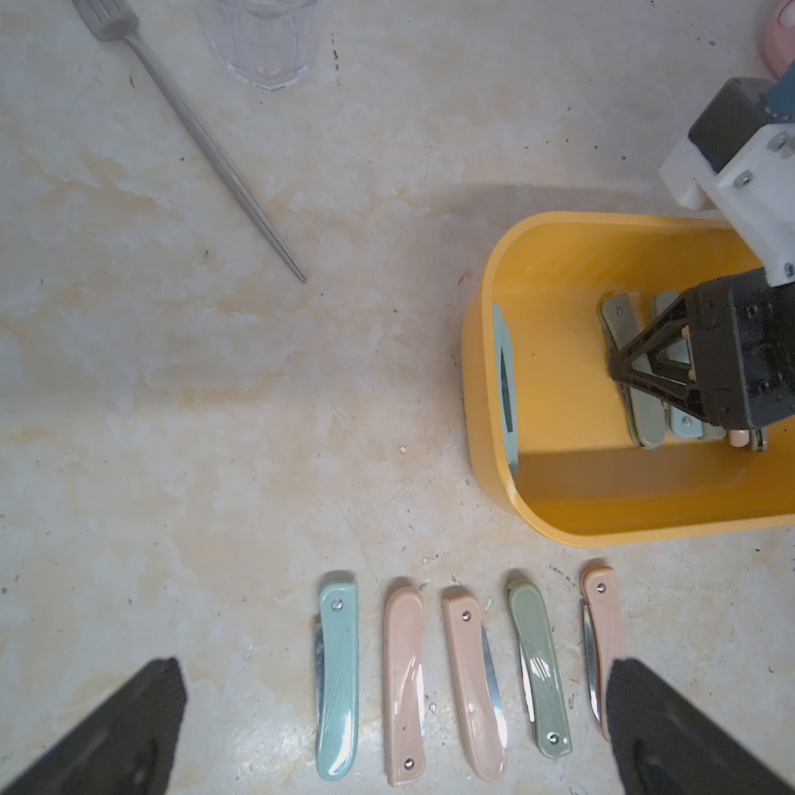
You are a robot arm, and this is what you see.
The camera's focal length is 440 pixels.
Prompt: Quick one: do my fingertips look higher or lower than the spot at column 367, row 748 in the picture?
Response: In the picture, the fingertips appear higher than the spot at column 367, row 748.

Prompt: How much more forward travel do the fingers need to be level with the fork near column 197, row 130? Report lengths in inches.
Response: The fork near column 197, row 130: 9.5 inches.

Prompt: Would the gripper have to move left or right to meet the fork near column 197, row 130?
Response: The answer is left.

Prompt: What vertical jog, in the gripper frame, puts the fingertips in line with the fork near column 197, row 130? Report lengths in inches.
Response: The TCP, moving up or down in the end effector's frame to center on the fork near column 197, row 130, needs to go 4.2 inches up.

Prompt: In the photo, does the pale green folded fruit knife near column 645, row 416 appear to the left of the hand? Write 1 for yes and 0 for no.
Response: 0

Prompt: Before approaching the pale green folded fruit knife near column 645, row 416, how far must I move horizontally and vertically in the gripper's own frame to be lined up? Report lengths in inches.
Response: The gripper should go 7.0 inches right and 1.9 inches down.

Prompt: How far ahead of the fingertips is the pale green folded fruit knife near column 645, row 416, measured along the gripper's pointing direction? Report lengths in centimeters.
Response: About 19.5 centimeters along the axis.

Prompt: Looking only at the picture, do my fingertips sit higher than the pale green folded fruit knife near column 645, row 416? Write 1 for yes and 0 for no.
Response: 0.

